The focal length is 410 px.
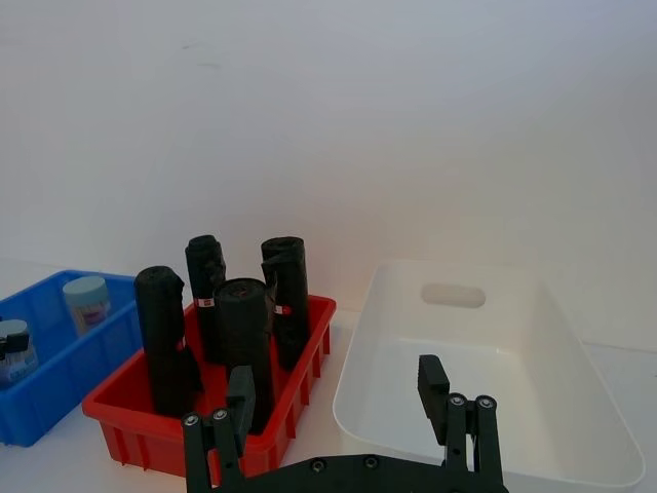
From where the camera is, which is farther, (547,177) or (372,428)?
(547,177)

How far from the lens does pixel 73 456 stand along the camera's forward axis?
381 millimetres

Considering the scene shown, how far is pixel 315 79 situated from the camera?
0.513m

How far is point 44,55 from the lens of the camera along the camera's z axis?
24.02 inches

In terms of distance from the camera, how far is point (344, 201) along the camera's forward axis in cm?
56.0

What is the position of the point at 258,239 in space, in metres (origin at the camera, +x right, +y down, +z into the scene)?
(-0.106, -0.011, 0.623)

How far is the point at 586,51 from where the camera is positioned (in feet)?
1.379

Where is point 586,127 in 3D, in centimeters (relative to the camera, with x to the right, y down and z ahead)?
(28.8, -13.2, 44.5)

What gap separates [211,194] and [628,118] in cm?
53.7

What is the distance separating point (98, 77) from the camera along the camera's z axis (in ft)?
1.964

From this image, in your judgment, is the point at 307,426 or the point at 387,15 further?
the point at 387,15

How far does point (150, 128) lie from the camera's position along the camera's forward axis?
60.6 cm

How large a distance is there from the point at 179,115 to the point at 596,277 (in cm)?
60.3

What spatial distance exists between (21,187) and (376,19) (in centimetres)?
67.6

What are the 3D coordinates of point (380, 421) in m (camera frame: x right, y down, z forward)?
(0.055, 0.181, 0.417)

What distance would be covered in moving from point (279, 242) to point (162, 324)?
0.144m

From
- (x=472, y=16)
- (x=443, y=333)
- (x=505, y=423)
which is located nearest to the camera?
(x=505, y=423)

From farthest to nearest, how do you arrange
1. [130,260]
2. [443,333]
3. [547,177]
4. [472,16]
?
1. [130,260]
2. [443,333]
3. [547,177]
4. [472,16]

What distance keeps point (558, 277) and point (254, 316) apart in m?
0.400

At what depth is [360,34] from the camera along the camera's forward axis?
0.479 meters

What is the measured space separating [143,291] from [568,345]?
383 mm

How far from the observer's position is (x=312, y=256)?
0.606 meters
